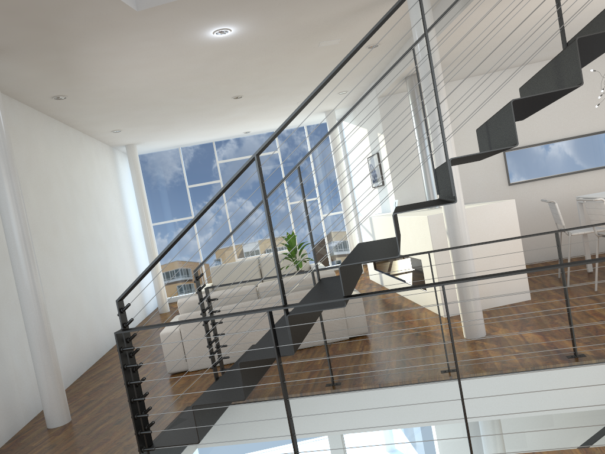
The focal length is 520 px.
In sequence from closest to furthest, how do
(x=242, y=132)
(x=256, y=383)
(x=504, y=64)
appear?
1. (x=256, y=383)
2. (x=504, y=64)
3. (x=242, y=132)

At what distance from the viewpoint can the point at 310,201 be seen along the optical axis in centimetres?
860

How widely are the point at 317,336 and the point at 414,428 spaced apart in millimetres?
989

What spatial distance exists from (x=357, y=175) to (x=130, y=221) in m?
3.42

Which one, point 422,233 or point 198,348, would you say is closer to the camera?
point 198,348

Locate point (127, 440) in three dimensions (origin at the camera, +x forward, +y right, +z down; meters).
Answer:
(2.90, -0.97, 1.11)

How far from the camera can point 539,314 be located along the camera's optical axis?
385 cm

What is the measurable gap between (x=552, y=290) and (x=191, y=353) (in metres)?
3.08

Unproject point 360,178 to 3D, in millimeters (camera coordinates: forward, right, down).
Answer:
(7881, 867, -940)

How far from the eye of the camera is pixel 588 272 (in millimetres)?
4922

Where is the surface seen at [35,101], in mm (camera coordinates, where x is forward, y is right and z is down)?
(4497, -2296, -1191)

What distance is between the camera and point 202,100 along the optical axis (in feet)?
18.1

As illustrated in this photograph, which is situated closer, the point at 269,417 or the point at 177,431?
the point at 177,431

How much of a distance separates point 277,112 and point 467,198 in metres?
2.70

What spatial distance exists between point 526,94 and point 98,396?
3451 millimetres

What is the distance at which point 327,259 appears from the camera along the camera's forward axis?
866 centimetres

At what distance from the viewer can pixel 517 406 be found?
290 centimetres

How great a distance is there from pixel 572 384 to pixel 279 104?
474 centimetres

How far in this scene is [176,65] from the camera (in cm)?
423

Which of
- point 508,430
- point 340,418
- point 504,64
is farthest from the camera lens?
point 504,64

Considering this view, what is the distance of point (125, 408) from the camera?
137 inches

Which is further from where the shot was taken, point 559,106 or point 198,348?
point 559,106

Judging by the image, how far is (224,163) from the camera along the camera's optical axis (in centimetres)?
844
